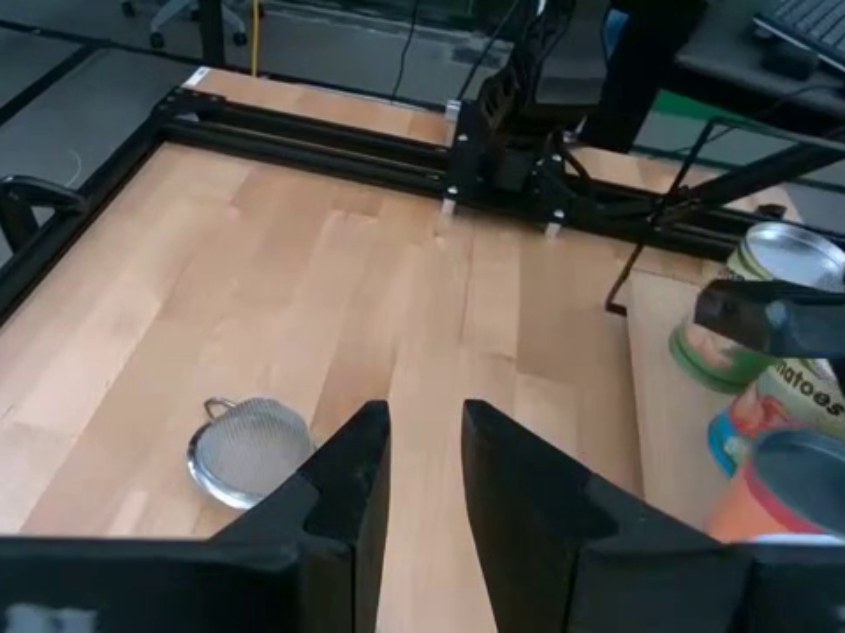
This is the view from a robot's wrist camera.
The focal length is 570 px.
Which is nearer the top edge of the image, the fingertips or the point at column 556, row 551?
The fingertips are closer to the top edge than the point at column 556, row 551.

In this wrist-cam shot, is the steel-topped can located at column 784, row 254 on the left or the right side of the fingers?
I'm going with right.

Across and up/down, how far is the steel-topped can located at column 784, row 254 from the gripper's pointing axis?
Move the gripper 24.7 centimetres to the right and 2.5 centimetres down.

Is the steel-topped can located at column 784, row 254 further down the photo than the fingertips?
No.

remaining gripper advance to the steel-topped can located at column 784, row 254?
Something like 24.9 centimetres.

